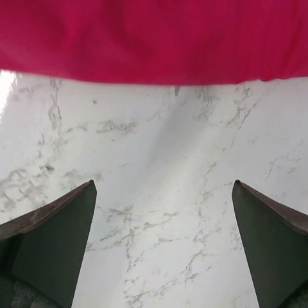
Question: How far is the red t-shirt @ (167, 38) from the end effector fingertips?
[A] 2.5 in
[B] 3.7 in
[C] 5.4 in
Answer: [C]

